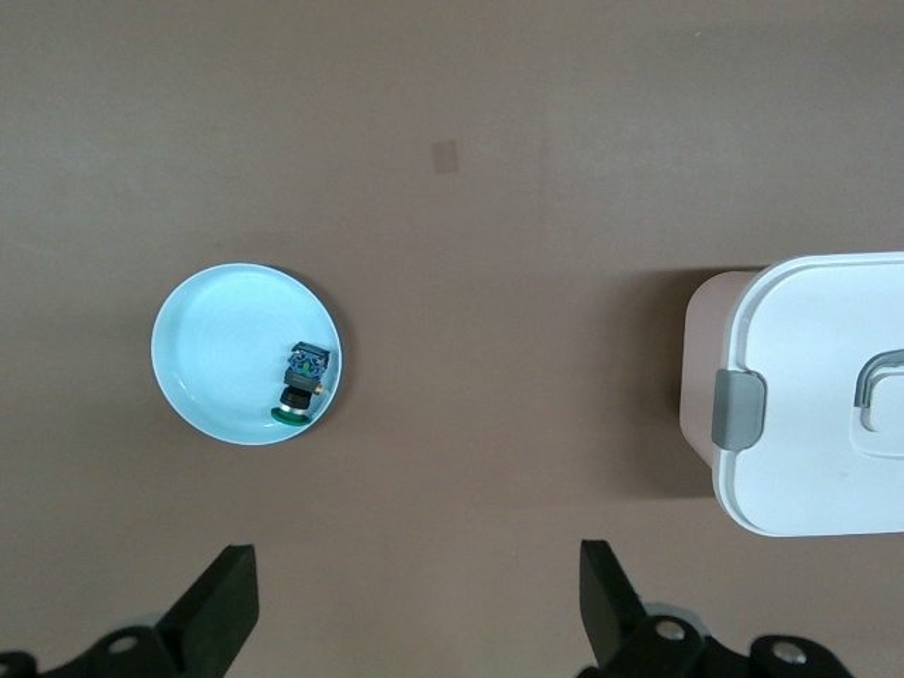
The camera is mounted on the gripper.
> Length of the straight line joining the light blue plate at (212,341) and the white box at (827,404)?
55.2 centimeters
> For my depth test, please say which of the white box and the light blue plate is the farther object.
The light blue plate
> How much is the width of the light blue plate?
18.7 centimeters
